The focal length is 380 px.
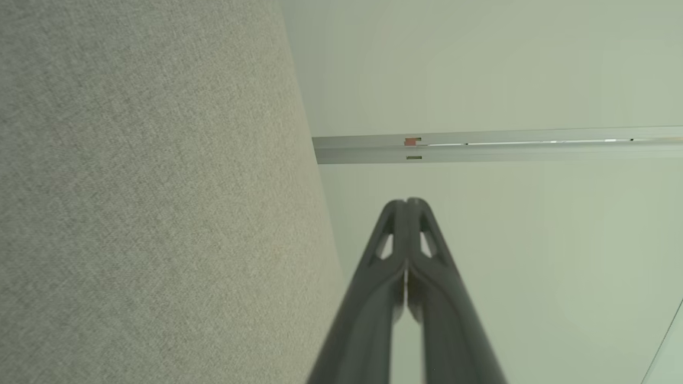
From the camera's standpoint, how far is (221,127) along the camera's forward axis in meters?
0.267

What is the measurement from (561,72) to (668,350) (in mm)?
983

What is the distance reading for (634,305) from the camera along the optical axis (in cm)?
93.3

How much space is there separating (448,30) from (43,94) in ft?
2.103

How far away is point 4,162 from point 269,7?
26.4cm

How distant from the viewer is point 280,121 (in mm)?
368

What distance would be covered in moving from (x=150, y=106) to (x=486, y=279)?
0.960 metres

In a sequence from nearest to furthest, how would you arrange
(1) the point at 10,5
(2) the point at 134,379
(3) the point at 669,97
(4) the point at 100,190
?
1. (1) the point at 10,5
2. (4) the point at 100,190
3. (2) the point at 134,379
4. (3) the point at 669,97

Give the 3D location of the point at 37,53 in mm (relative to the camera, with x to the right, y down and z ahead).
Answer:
(-115, -53, 152)

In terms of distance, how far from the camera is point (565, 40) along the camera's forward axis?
2.036ft

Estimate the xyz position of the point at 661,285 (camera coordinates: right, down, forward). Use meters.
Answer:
(0.851, 0.254, 0.876)

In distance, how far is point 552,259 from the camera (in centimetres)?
89.7

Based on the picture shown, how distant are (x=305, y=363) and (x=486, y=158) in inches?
22.51

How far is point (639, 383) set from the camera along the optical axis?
1108mm

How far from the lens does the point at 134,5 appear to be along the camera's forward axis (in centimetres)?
19.4

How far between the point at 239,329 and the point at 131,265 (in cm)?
11.6

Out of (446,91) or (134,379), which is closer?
(134,379)

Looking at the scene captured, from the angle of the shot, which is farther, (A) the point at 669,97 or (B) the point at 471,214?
(B) the point at 471,214

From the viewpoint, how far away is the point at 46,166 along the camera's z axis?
15.7 centimetres

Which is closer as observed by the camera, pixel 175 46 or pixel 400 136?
pixel 175 46

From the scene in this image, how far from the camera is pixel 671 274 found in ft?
2.791

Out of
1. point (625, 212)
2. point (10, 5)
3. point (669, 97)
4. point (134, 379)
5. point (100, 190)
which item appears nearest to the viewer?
point (10, 5)

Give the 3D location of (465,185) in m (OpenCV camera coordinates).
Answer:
(0.285, -0.017, 0.829)
